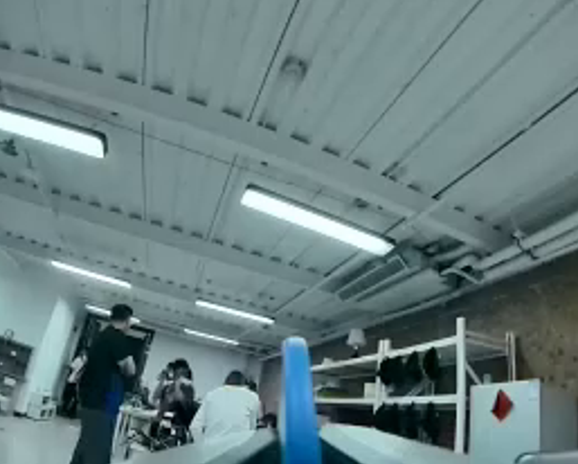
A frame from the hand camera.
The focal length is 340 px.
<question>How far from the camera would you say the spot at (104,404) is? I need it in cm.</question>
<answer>It's about 195.8 cm away.</answer>
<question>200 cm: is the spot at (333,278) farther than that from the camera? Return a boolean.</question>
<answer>True</answer>
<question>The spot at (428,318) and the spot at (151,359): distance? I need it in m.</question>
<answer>About 3.959 m, straight-line.</answer>
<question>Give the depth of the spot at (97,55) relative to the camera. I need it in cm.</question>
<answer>That's 179.0 cm.</answer>
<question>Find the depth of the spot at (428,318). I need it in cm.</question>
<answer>The spot at (428,318) sits about 334.6 cm away.</answer>
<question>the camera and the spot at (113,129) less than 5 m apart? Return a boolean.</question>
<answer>True</answer>
